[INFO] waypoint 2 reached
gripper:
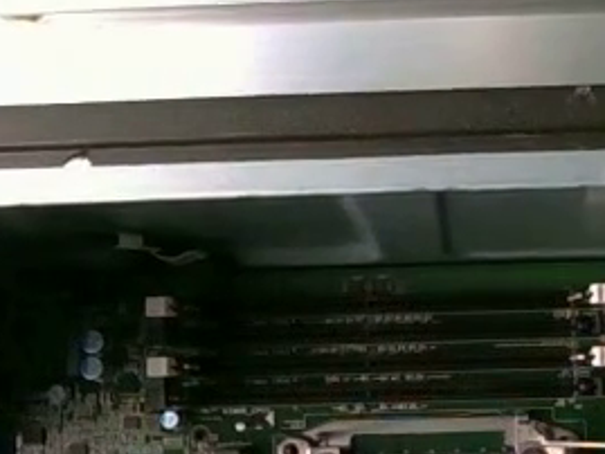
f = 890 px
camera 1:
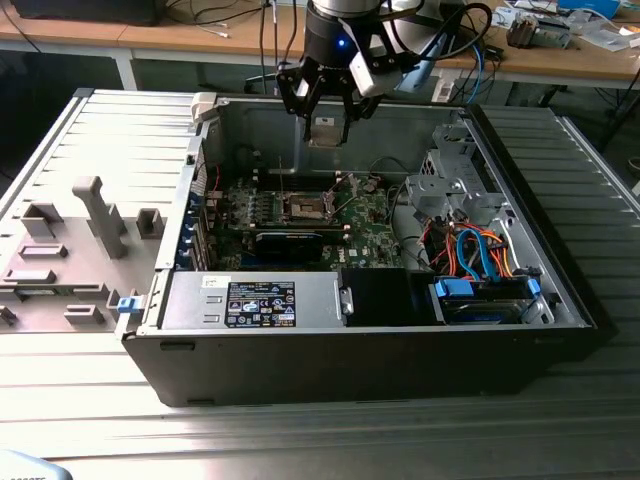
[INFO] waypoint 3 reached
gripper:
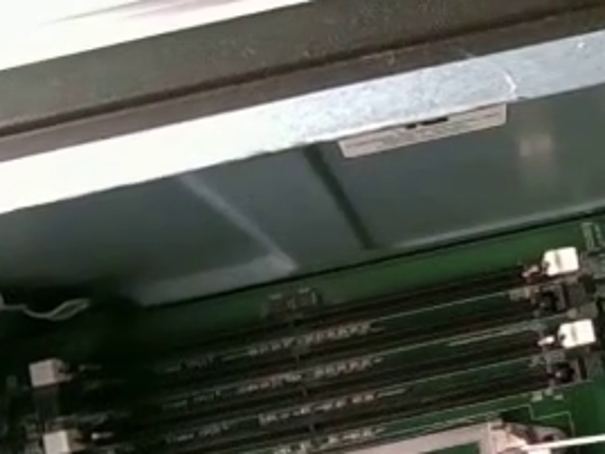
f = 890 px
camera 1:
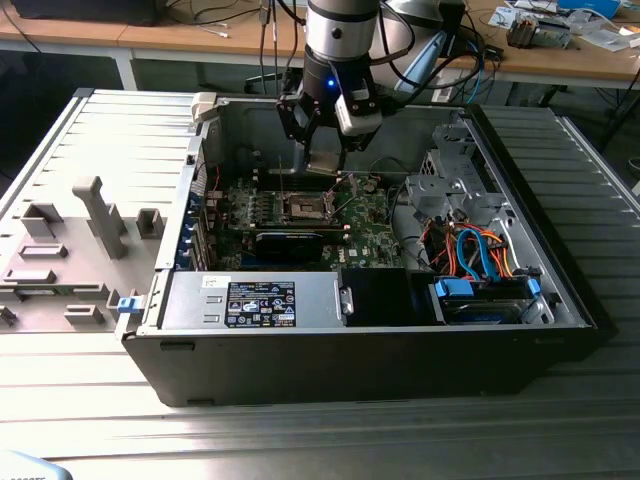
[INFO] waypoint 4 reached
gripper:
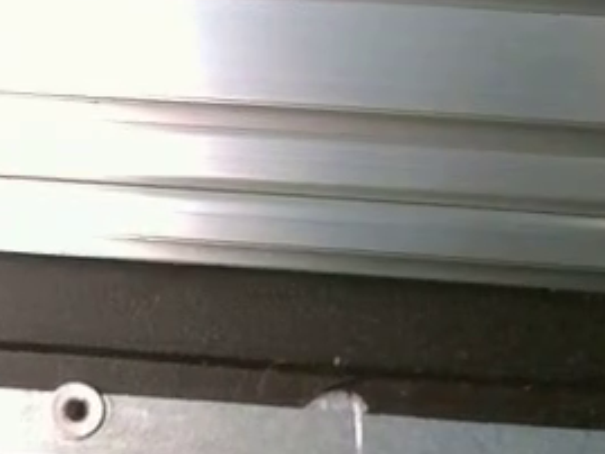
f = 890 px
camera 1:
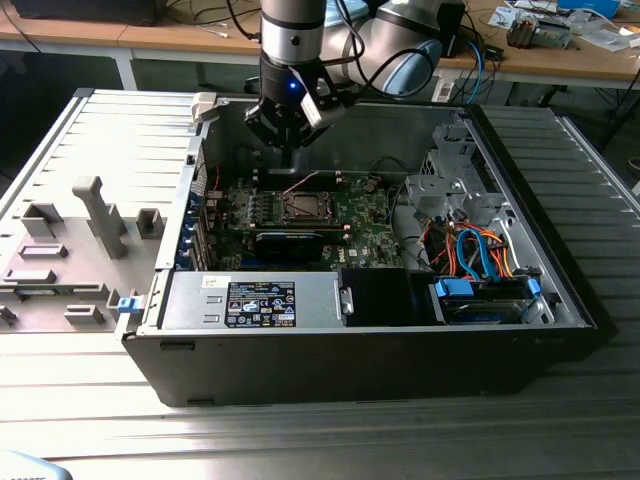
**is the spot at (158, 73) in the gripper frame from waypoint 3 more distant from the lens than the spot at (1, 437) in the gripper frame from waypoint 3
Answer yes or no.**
No.

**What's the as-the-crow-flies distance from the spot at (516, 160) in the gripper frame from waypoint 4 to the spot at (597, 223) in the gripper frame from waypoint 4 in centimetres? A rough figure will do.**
3

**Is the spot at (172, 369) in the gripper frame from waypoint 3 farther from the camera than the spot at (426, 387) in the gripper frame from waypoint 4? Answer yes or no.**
Yes.

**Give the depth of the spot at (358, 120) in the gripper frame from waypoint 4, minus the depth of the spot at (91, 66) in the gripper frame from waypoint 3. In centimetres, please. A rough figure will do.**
14

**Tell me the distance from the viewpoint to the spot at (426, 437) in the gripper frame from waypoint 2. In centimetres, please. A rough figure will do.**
30

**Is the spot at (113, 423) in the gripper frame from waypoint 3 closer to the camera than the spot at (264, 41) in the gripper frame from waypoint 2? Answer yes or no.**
Yes.

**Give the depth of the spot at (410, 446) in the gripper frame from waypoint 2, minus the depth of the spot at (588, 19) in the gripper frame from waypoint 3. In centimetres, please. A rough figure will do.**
18

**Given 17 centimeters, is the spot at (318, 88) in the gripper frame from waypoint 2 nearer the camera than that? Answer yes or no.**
No.

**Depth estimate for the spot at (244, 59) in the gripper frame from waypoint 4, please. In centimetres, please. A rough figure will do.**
27

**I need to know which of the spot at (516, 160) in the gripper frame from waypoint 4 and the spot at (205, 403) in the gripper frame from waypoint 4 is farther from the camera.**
spot at (516, 160) in the gripper frame from waypoint 4

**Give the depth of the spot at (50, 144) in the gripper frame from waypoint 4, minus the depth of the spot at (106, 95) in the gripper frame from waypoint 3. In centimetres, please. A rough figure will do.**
16

